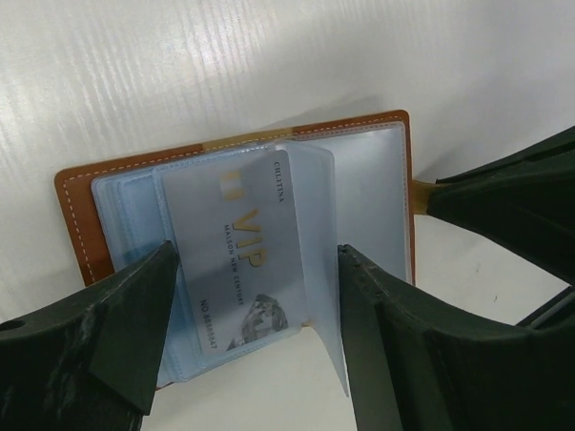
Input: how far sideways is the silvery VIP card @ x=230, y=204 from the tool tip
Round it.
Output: 0.01 m left.
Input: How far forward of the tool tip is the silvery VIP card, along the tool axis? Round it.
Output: 0.02 m more.
